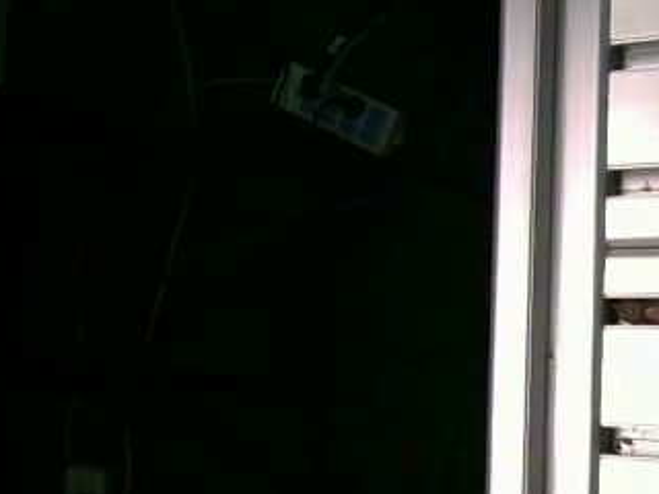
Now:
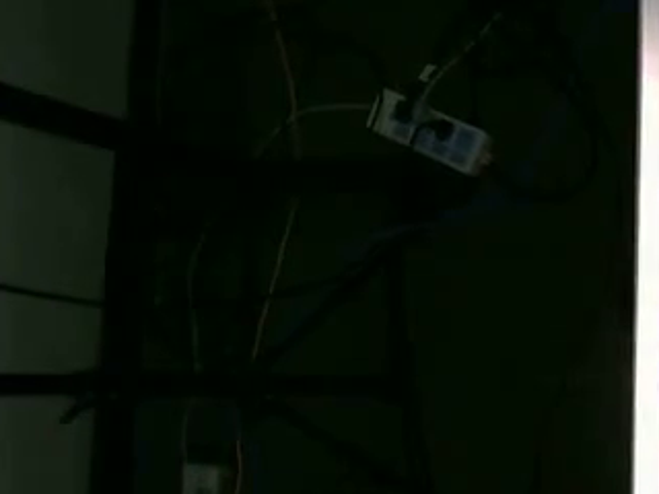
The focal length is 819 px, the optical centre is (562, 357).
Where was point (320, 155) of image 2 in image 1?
[218, 133]
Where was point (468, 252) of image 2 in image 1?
[380, 240]
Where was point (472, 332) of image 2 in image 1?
[384, 327]
